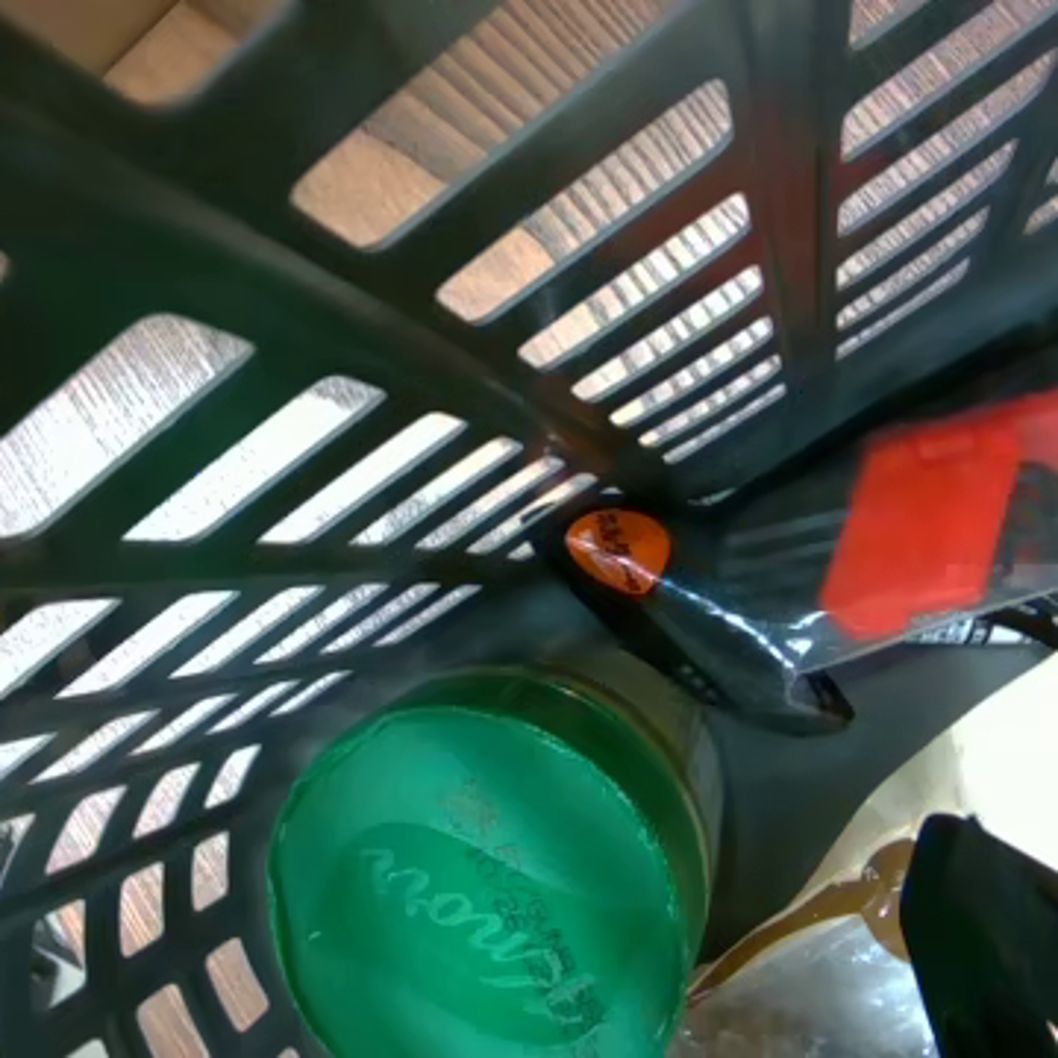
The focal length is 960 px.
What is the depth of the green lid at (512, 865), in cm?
14.7
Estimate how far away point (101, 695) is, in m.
0.13
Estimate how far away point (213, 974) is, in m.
0.22
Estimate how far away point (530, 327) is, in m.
0.09
